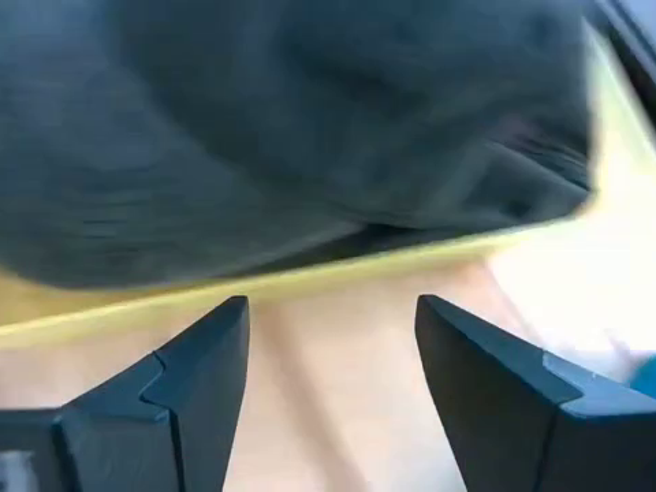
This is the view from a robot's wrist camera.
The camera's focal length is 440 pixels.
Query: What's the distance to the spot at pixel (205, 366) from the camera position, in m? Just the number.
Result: 0.069
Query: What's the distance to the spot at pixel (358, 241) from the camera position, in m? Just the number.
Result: 0.160
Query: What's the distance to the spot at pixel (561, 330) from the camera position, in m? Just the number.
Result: 0.209
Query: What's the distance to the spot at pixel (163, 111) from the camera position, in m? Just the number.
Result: 0.127
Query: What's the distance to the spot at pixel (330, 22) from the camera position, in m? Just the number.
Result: 0.116
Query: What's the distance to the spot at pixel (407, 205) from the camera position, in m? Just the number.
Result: 0.153
